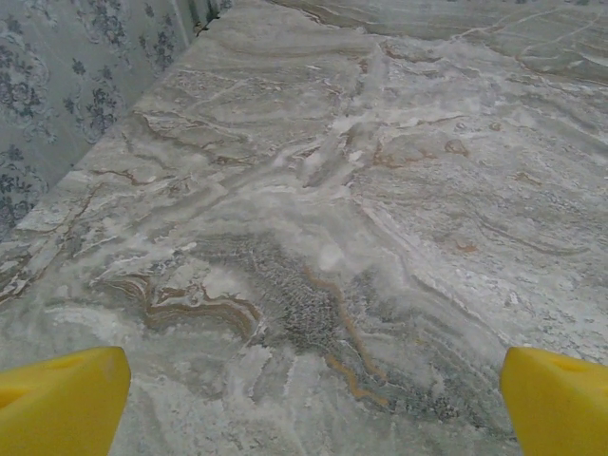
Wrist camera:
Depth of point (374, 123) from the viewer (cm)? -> 24.7cm
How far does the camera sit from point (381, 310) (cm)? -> 16.3cm
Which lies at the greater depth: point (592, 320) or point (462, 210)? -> Point (462, 210)
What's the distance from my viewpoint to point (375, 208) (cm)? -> 20.0cm
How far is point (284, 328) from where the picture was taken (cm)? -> 16.1cm
